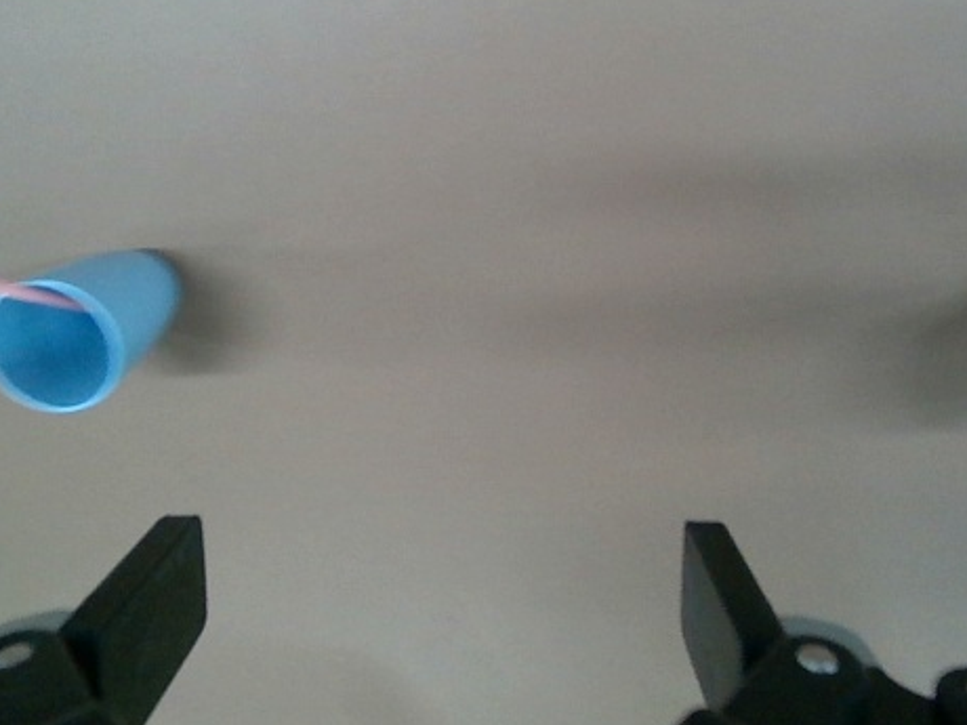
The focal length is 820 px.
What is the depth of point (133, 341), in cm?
45.4
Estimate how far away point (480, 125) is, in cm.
49.8
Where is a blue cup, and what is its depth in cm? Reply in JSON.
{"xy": [53, 358], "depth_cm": 48.6}
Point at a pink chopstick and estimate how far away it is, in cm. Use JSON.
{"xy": [17, 293], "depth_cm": 43.7}
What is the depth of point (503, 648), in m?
0.60
